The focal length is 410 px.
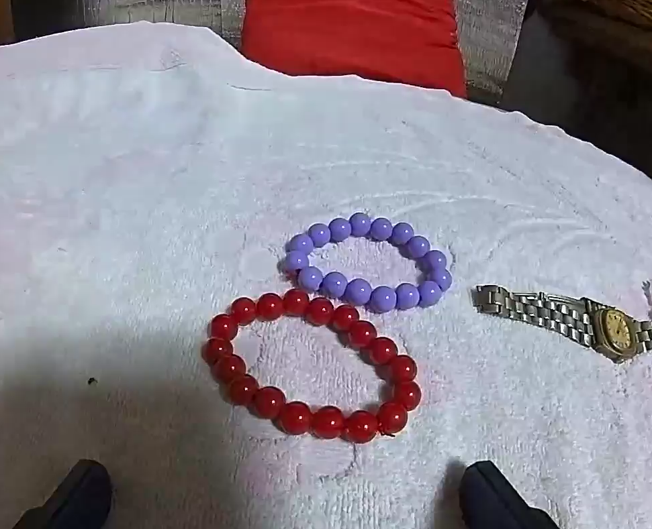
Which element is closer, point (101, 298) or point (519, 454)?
point (519, 454)

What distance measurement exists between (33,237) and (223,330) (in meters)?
0.139

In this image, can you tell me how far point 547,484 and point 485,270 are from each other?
96 mm

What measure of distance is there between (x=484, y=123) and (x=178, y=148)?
0.292 m

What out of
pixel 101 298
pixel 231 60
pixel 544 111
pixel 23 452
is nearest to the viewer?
pixel 23 452

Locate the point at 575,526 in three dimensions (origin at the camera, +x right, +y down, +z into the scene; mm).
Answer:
(76, 70, 86)

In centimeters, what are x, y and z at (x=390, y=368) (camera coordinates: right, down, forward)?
(2.1, 3.3, 12.8)

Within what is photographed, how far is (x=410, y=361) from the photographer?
0.127 metres

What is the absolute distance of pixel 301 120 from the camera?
0.327 metres

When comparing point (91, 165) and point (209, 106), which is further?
point (209, 106)

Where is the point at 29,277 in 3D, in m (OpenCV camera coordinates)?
(-0.136, 0.000, 0.157)

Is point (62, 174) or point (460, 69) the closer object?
point (62, 174)

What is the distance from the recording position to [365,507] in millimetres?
93

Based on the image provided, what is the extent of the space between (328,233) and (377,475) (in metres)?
0.103

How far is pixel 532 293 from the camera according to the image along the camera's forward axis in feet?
0.533

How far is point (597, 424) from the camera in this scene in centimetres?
11.4

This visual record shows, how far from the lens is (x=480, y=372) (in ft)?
0.425

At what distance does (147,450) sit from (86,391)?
34mm

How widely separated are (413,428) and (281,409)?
0.129ft

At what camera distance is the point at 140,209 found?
0.667 ft

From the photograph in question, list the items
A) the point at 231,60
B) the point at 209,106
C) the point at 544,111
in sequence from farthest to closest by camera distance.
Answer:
the point at 544,111
the point at 231,60
the point at 209,106

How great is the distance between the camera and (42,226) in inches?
7.57

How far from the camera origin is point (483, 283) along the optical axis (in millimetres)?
165
